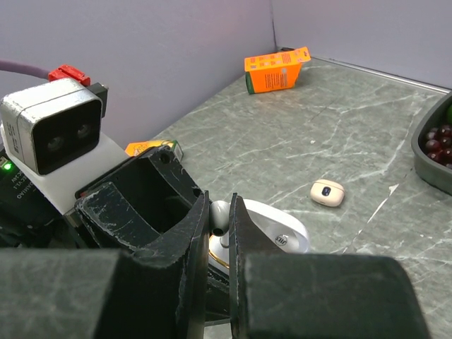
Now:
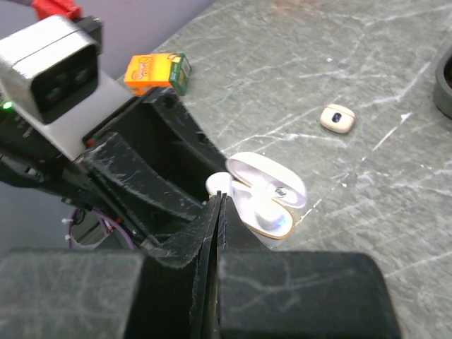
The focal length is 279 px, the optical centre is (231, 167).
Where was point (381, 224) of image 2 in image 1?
hidden
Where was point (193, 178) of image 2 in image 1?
hidden
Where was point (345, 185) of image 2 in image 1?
hidden
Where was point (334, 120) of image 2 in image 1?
[324, 194]
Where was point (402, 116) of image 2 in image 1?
[390, 187]
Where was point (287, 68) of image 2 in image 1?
[274, 150]
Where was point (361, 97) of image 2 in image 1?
[347, 172]
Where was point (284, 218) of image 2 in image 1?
hidden
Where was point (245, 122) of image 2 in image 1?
hidden
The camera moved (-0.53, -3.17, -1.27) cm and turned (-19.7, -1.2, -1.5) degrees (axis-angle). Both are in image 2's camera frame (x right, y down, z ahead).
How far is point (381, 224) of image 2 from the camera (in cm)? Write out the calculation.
In image 1: hidden, so can't triangulate
Depth: about 40.7 cm
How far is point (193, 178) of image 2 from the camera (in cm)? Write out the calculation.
In image 1: hidden, so can't triangulate
Depth: about 21.4 cm
